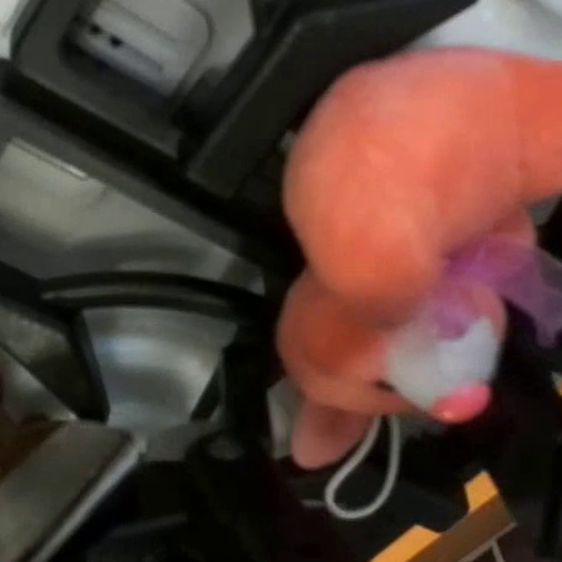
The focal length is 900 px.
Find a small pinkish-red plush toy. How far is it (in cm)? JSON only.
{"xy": [453, 135], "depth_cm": 12.8}
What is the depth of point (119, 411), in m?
0.185
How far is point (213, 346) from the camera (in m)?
0.177
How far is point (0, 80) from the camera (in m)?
0.144
